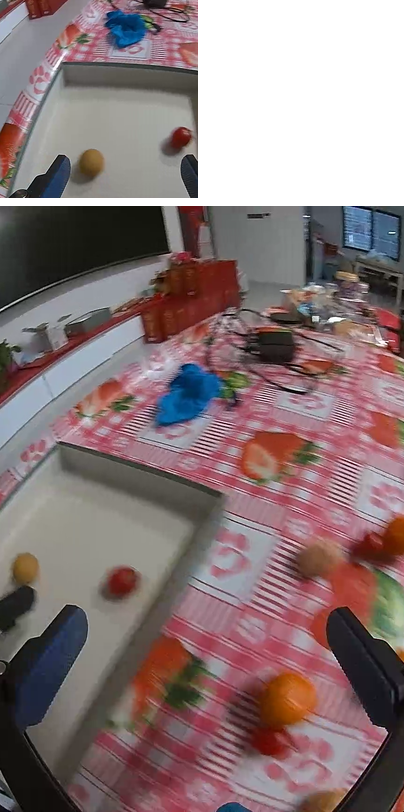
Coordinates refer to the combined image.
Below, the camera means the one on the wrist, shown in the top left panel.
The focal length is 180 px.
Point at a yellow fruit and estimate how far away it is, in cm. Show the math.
Location: (91, 162)
Opposite edges: (80, 155), (103, 170)
Span in the image = √((103 − 80)² + (170 − 155)²) = 27 px
True span ≈ 2.6 cm
Depth = focal length × true span / span in the image = 180 × 2.6 / 27 = 17.3 cm
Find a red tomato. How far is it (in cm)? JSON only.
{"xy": [181, 137], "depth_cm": 18.2}
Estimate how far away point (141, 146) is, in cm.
19.6
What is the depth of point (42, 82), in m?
0.243
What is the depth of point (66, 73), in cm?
24.6
